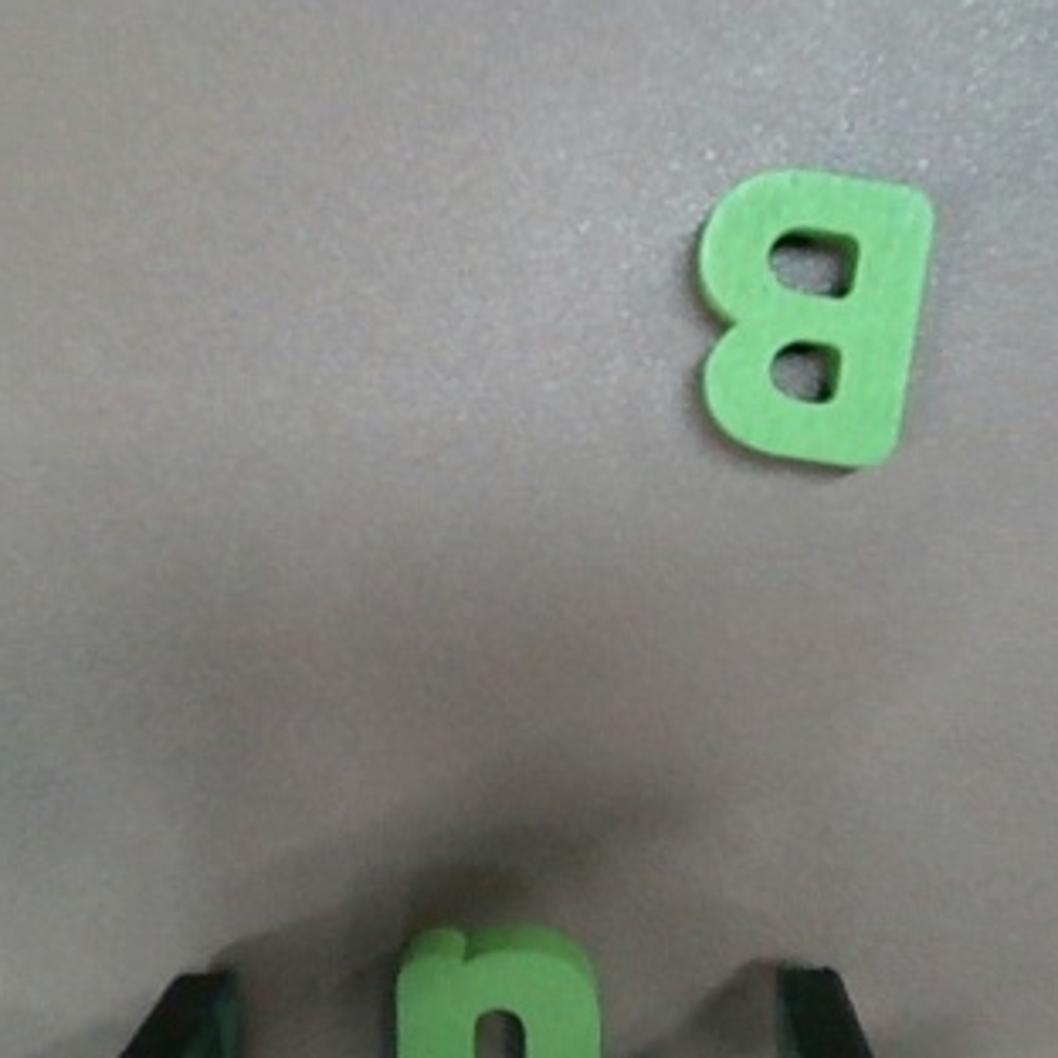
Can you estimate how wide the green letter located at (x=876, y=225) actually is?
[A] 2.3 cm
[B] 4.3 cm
A

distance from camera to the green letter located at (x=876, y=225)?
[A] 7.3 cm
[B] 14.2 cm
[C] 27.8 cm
B

